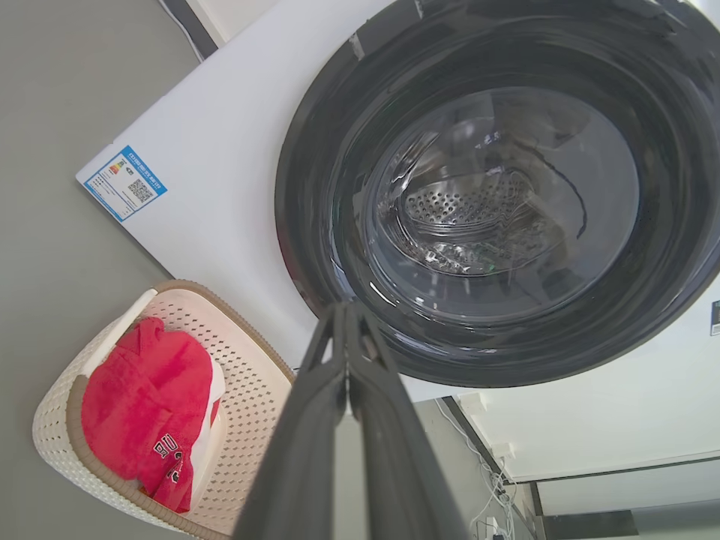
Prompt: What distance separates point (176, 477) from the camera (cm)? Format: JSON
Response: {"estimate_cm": 42.7}

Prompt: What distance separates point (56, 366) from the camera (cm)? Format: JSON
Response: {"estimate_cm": 41.0}

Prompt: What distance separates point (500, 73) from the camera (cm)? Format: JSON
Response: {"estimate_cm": 32.2}

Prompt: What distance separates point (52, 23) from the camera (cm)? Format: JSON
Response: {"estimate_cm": 53.8}

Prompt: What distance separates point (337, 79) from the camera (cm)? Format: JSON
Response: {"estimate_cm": 32.3}

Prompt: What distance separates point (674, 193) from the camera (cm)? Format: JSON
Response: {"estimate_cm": 34.5}

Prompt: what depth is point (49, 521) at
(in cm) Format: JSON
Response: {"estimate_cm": 36.3}

